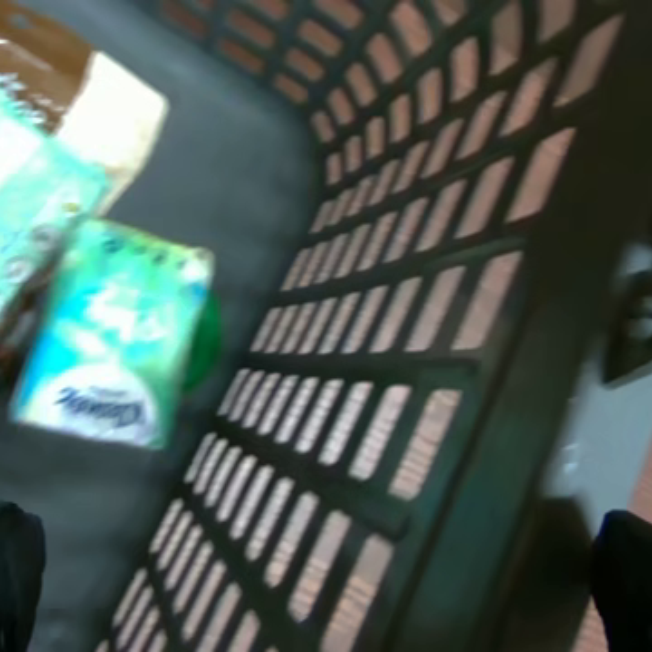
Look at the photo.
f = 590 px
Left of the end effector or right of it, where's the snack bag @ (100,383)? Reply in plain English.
Should be left.
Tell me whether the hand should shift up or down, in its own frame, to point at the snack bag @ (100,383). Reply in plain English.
The gripper should go down.
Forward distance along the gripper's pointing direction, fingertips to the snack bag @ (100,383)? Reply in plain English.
The snack bag @ (100,383) is 10.1 cm ahead.
